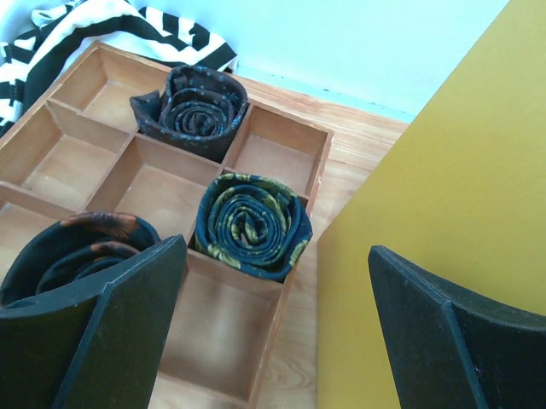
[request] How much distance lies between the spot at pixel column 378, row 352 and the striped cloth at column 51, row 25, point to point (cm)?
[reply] approximately 39.1 cm
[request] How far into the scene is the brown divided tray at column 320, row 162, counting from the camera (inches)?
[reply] approximately 12.7 in
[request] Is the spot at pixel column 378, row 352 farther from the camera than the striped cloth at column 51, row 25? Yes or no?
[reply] no
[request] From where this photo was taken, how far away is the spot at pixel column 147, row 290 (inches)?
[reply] approximately 4.3 in
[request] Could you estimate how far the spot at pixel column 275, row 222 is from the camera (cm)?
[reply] approximately 29.3 cm
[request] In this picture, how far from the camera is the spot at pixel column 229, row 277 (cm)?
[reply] approximately 27.4 cm
